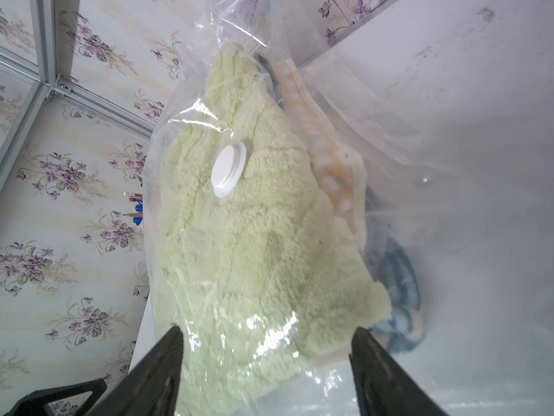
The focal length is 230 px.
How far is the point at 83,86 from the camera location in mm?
606

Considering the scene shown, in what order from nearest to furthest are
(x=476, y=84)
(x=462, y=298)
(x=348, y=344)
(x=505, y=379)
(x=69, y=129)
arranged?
(x=348, y=344) < (x=505, y=379) < (x=462, y=298) < (x=476, y=84) < (x=69, y=129)

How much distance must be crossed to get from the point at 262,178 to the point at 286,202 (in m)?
0.03

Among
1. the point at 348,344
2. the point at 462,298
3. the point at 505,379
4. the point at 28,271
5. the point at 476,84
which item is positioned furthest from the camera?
the point at 28,271

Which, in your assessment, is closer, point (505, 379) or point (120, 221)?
point (505, 379)

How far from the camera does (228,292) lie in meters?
0.17

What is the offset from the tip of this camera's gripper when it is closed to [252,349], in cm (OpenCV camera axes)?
(-1.0, 3.3, 5.2)

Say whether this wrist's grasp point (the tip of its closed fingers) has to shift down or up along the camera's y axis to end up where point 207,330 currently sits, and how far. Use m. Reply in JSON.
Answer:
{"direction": "down", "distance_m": 0.038}

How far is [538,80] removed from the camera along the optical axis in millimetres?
187

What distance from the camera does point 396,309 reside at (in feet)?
0.57

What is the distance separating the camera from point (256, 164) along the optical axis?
0.19m

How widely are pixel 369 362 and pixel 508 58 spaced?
0.852 feet

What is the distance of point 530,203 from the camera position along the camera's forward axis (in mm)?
171

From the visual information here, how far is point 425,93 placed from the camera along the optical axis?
24.6 cm

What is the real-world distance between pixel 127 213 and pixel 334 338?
0.73 m

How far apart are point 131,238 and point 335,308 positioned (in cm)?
74.5

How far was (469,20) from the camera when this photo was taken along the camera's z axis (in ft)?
0.78

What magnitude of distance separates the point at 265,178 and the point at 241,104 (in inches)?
4.84

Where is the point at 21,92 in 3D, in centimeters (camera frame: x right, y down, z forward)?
(-64.4, -27.0, 54.1)

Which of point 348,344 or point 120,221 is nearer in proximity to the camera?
point 348,344

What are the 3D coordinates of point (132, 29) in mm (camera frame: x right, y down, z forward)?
(-292, -334, 448)

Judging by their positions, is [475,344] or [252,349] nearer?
[252,349]

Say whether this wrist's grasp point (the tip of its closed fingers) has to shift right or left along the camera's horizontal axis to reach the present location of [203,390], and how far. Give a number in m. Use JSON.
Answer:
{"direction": "left", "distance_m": 0.052}

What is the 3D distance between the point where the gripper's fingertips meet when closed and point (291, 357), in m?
0.05

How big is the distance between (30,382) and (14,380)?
3.1 cm

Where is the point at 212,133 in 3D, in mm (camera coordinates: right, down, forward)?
(-80, -85, 279)

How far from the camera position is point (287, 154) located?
0.604 feet
